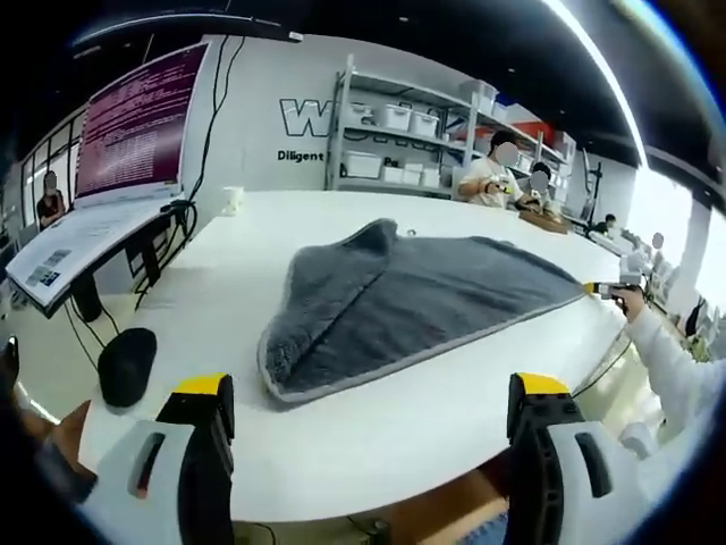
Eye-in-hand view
additional distance pixel (492, 196) beyond the grey towel @ (414, 307)	1290 millimeters
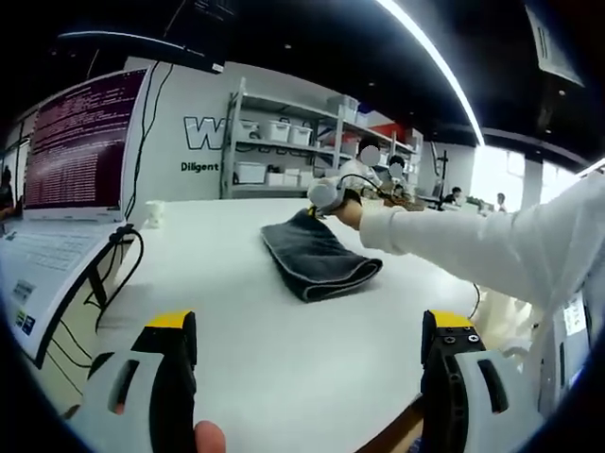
additional distance the dark grey folded terry towel @ (319, 258) beyond pixel (233, 389)	256 millimeters
